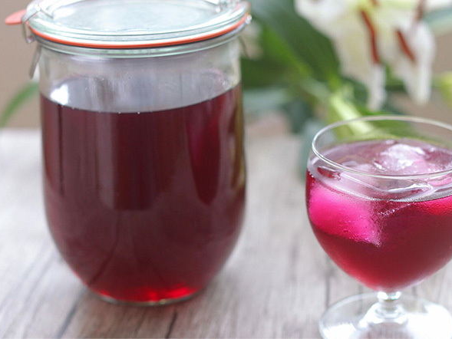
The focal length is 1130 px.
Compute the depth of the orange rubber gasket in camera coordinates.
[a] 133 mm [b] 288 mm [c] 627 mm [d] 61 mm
c
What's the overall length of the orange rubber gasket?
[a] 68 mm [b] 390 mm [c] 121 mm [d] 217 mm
c
